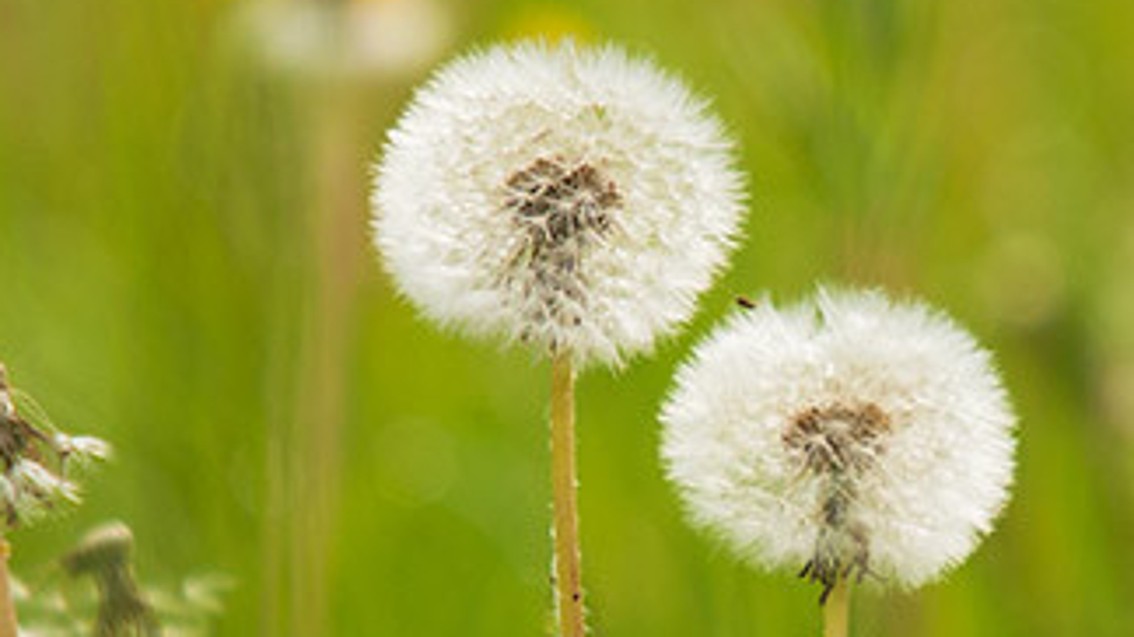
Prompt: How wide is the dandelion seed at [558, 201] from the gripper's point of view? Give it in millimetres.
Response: 44

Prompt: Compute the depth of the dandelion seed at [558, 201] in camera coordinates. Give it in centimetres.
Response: 43.7

